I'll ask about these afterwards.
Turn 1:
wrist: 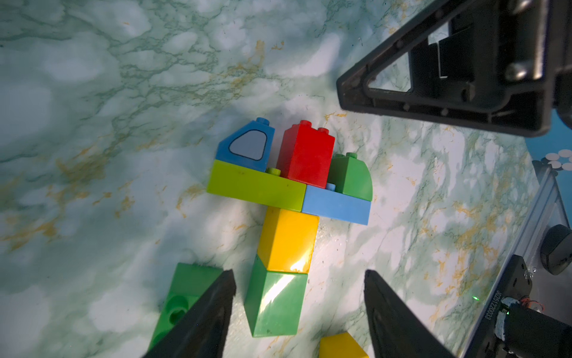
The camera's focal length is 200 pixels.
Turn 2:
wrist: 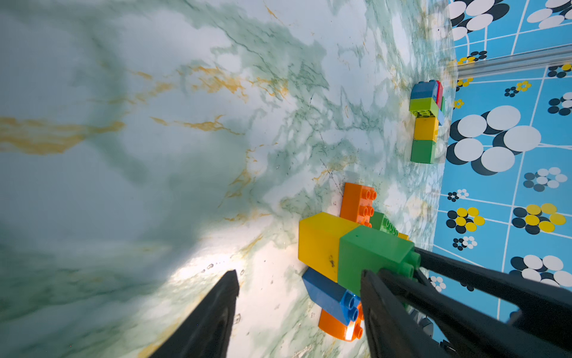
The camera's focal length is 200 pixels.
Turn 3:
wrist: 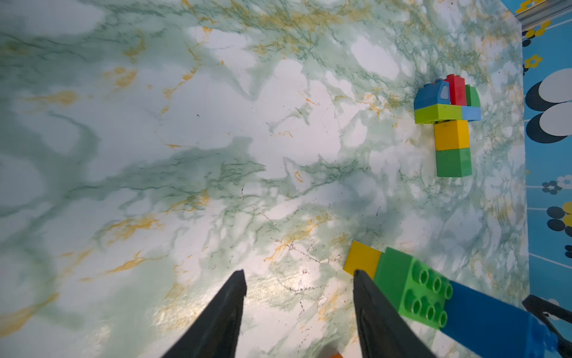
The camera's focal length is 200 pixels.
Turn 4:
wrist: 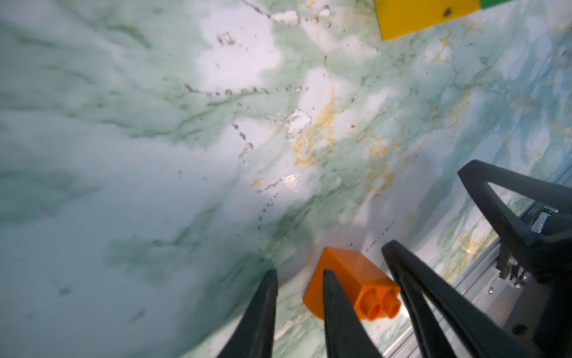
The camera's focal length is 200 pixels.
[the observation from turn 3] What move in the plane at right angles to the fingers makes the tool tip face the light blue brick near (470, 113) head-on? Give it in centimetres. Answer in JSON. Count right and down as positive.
{"right_cm": 26.7, "down_cm": -2.0}
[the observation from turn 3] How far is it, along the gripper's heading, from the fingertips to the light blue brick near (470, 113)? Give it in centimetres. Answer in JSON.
{"value_cm": 24.4}
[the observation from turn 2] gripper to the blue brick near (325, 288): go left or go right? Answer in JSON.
{"value": "right"}
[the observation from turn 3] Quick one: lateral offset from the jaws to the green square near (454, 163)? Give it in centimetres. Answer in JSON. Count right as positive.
{"right_cm": 23.1}
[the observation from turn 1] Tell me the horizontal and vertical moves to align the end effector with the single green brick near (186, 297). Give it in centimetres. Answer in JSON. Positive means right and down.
{"right_cm": -5.7, "down_cm": 1.5}
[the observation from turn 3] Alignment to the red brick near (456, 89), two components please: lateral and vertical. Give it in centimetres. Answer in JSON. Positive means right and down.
{"right_cm": 23.0, "down_cm": -5.3}
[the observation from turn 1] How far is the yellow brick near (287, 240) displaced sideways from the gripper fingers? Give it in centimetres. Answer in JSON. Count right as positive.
{"right_cm": -0.5}
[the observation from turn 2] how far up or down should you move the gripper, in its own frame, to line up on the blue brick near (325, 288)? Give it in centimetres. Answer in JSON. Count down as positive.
{"down_cm": 6.6}
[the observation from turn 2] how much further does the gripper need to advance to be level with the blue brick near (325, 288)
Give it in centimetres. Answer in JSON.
{"value_cm": 4.1}
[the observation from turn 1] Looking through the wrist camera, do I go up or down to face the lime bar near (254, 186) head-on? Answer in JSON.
{"value": "up"}
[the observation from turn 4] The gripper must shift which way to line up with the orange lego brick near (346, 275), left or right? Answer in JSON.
{"value": "right"}
